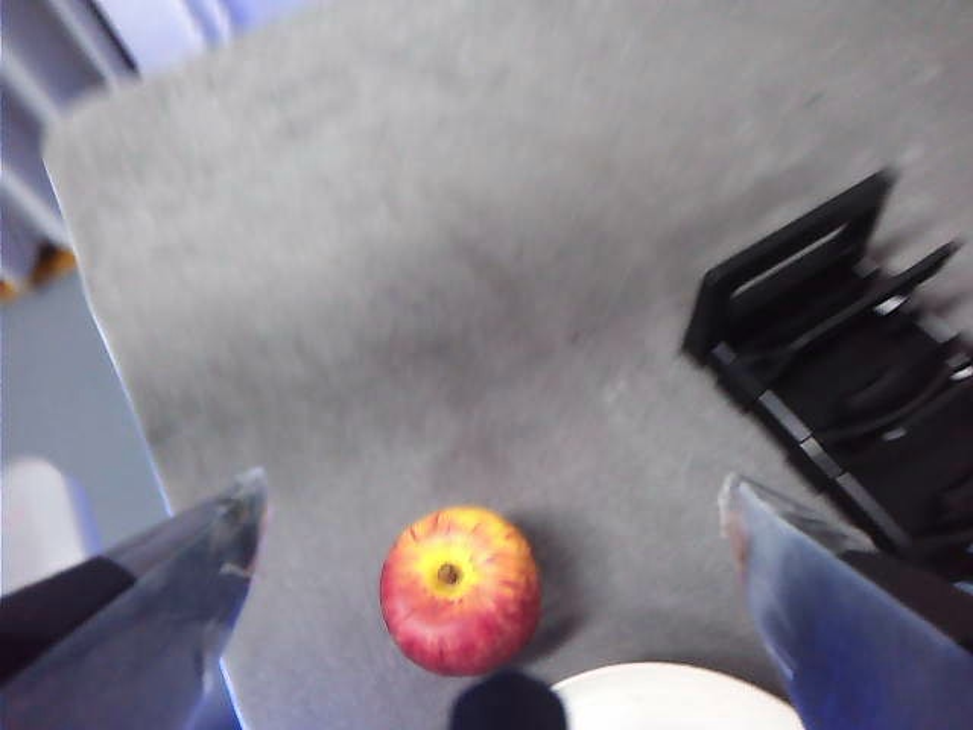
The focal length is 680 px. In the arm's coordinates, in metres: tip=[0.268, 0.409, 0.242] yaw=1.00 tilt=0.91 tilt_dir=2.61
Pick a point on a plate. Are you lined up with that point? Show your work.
Plate: pixel (649, 695)
Where the gripper would land, going straight down: (511, 641)
Error right in the image ≈ 0.059 m
Error up in the image ≈ -0.016 m
Image right, in the arm's axes = (cos(yaw), sin(yaw)) = (cos(1.00), sin(1.00)) = (0.540, 0.841)
Image up, in the arm's axes = (-sin(yaw), cos(yaw)) = (-0.841, 0.540)
Move = error right · image right + error up · image up = 0.059 · (0.540, 0.841) + (-0.016) · (-0.841, 0.540) = (0.045, 0.041) m
New position = tip + move = (0.268, 0.409) + (0.045, 0.041) = (0.313, 0.450) m
Distance to move = √(0.045² + 0.041²) = 0.061 m
Lined up (within 0.02 m)? 0.061 ≥ 0.02, so no
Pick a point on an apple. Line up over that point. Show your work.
Apple: pixel (461, 581)
Where the gripper would land, going straight down: (511, 641)
Error right in the image ≈ -0.020 m
Error up in the image ≈ 0.023 m
Image right, in the arm's axes = (cos(yaw), sin(yaw)) = (cos(1.00), sin(1.00)) = (0.540, 0.841)
Image up, in the arm's axes = (-sin(yaw), cos(yaw)) = (-0.841, 0.540)
Move = error right · image right + error up · image up = -0.020 · (0.540, 0.841) + 0.023 · (-0.841, 0.540) = (-0.030, -0.004) m
New position = tip + move = (0.268, 0.409) + (-0.030, -0.004) = (0.238, 0.405) m
Distance to move = √((-0.030)² + (-0.004)²) = 0.030 m
Lined up before the move (within 0.02 m)? 0.030 ≥ 0.02, so no
